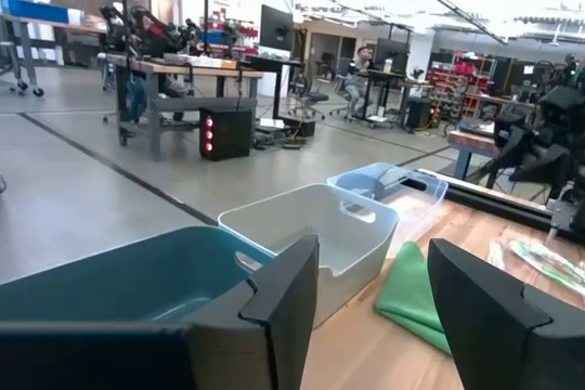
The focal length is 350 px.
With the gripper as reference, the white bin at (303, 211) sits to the left.
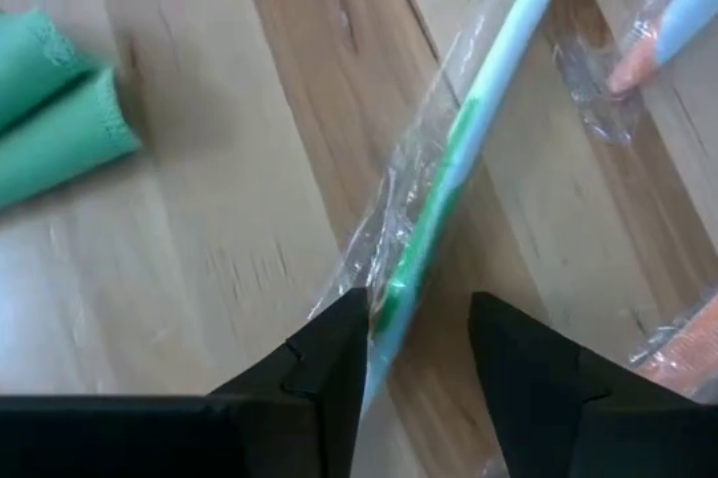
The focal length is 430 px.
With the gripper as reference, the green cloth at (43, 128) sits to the left.
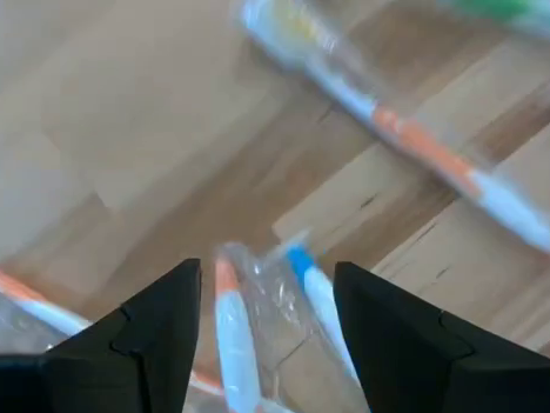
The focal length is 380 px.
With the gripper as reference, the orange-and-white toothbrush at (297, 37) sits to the right.
